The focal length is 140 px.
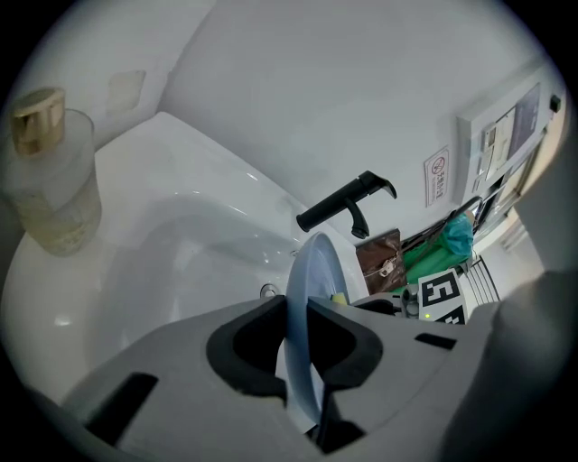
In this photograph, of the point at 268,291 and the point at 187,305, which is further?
the point at 268,291

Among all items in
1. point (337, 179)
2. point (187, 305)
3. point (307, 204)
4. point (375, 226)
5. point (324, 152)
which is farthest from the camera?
point (375, 226)

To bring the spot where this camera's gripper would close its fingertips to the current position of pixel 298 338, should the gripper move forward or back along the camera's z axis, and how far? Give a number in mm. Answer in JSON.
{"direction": "back", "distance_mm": 25}

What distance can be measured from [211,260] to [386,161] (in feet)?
1.501

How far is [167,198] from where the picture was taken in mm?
125

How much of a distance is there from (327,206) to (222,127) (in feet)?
0.832

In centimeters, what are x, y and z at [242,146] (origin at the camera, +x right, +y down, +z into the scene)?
(-9.4, -17.0, 24.1)

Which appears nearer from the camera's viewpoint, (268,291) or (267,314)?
(267,314)

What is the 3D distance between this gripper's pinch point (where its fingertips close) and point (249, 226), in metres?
0.141

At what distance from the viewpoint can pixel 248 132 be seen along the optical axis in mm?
221

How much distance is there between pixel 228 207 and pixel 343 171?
11.03 inches

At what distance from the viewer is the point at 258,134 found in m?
0.229

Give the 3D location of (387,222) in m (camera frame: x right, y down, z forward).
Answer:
(0.391, -0.033, 0.471)

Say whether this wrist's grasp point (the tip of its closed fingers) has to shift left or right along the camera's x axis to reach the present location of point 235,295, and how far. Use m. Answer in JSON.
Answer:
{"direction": "left", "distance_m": 0.108}

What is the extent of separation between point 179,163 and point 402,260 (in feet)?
2.714

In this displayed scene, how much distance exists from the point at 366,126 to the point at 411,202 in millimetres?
357

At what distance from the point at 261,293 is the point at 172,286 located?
0.574 feet

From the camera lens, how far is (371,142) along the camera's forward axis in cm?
25.1

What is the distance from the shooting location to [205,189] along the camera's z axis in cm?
16.4

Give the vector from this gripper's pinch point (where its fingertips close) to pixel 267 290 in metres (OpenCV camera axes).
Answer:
(-0.057, 0.083, 0.185)

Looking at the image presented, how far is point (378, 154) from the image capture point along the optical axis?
0.273 m

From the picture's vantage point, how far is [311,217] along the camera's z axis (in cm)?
28.7

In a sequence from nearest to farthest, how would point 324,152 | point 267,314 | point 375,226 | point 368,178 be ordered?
point 267,314 → point 368,178 → point 324,152 → point 375,226

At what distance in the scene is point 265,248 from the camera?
0.262 metres

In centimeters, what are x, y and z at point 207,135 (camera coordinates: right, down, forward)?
(-15.8, -18.4, 20.8)

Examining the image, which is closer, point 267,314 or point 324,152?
point 267,314

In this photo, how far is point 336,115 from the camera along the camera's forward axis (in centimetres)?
21.0
